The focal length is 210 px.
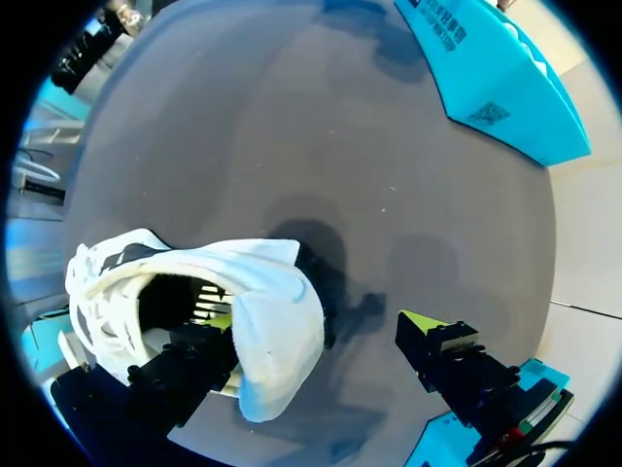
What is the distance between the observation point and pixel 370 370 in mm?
171

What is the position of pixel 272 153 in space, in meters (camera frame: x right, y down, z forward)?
(-0.045, -0.074, 0.162)

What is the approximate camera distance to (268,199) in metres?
0.162

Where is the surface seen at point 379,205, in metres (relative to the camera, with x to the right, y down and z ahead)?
(0.047, -0.029, 0.170)

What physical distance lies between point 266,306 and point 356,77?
0.752 ft

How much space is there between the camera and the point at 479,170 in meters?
0.183

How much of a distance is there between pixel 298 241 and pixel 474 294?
7.95 inches

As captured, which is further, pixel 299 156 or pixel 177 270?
pixel 299 156

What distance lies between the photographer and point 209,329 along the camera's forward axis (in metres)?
0.074

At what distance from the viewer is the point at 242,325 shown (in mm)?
61

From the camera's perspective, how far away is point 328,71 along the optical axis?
166 mm

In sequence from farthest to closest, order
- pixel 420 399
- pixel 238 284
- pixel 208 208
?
pixel 420 399 > pixel 208 208 > pixel 238 284

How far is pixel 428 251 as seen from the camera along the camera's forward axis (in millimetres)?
175

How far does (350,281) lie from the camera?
0.168 metres

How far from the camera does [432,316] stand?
0.176 metres

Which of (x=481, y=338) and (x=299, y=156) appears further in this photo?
(x=481, y=338)

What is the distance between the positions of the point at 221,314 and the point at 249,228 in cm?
7.4

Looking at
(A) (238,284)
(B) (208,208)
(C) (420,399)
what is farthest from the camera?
(C) (420,399)

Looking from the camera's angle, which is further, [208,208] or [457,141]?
[457,141]

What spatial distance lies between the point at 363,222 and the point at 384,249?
0.029 m

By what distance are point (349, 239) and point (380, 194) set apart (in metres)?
0.049

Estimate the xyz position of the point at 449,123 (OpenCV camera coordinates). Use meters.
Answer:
(0.146, -0.136, 0.179)

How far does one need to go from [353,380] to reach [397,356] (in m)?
0.050
